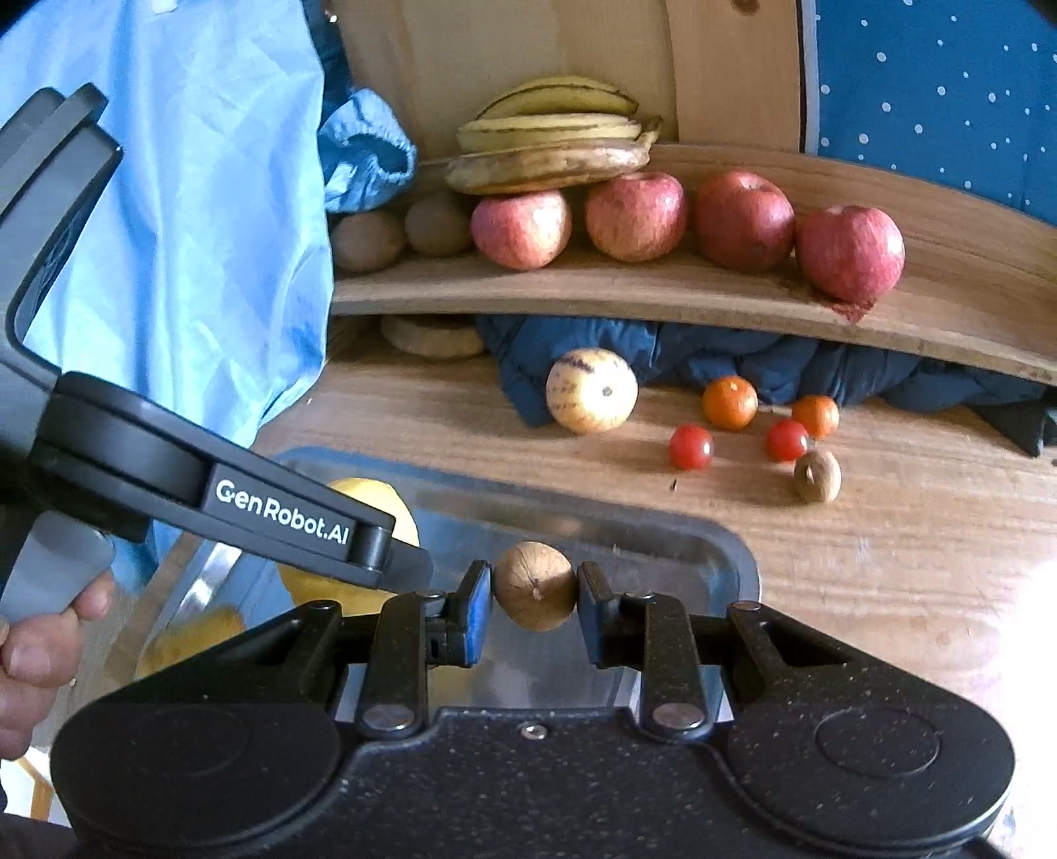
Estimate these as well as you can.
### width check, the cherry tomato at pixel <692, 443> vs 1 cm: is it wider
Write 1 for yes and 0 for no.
1

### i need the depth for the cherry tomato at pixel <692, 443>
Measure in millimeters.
253

